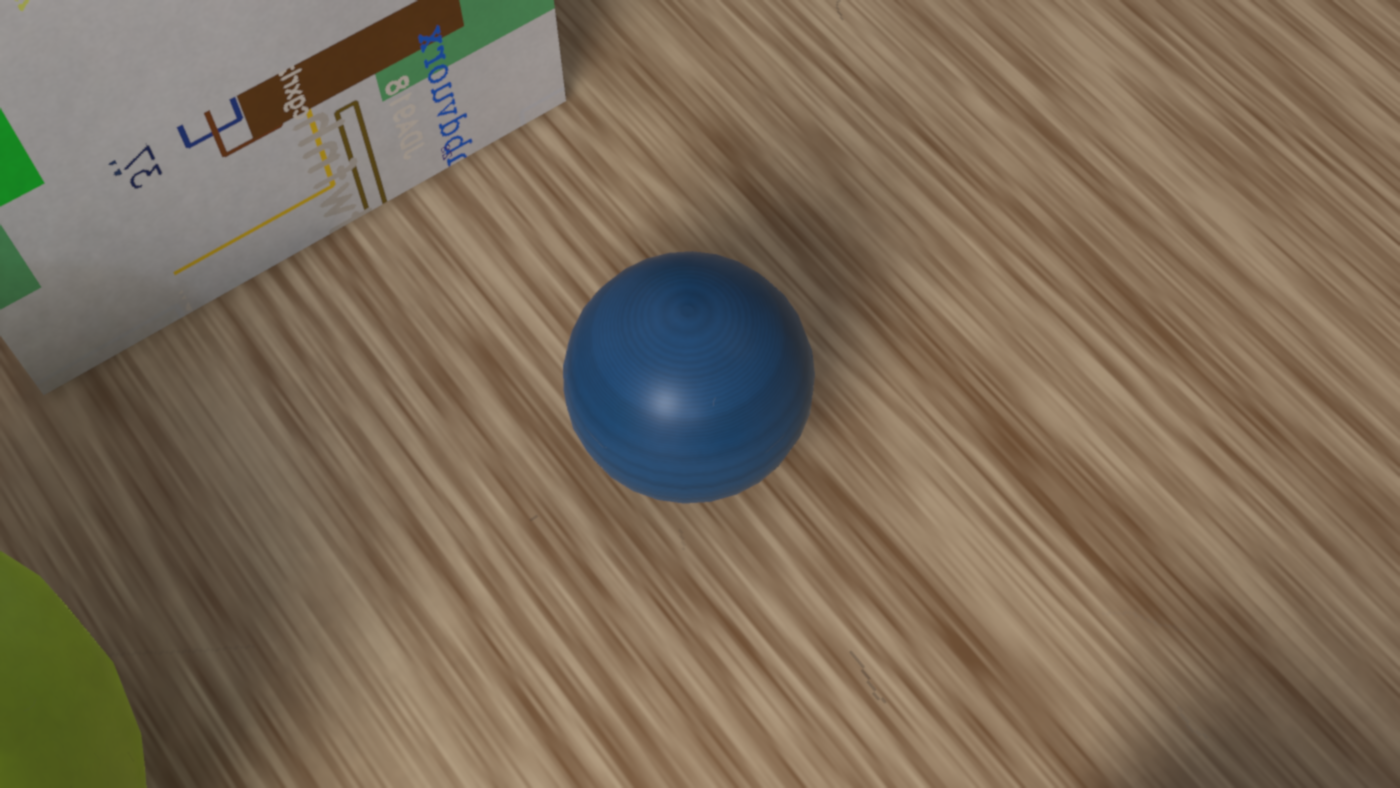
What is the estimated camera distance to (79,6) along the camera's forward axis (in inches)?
7.66

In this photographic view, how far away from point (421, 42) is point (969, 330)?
8.9cm

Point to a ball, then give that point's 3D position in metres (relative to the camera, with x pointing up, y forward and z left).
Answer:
(688, 377), at (0.002, 0.207, 0.001)

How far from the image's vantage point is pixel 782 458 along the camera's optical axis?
0.721 ft

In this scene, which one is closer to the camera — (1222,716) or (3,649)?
(3,649)

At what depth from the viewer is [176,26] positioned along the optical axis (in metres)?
0.206

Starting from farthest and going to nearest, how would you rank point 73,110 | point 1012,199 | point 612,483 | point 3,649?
point 1012,199
point 612,483
point 73,110
point 3,649

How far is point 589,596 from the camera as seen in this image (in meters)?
0.227

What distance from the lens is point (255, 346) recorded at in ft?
0.808

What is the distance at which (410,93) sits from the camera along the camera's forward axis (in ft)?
0.795

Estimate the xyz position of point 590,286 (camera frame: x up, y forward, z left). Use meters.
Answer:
(0.016, 0.251, 0.016)

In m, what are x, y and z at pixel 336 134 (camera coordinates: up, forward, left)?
(0.037, 0.239, 0.052)

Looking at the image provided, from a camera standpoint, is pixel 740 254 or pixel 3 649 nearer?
pixel 3 649

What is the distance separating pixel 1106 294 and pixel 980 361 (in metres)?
0.023

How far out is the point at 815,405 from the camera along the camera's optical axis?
24.1 cm

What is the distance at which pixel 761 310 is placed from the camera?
213 millimetres

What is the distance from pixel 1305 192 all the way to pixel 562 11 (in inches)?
4.80

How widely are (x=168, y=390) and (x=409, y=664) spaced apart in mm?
57
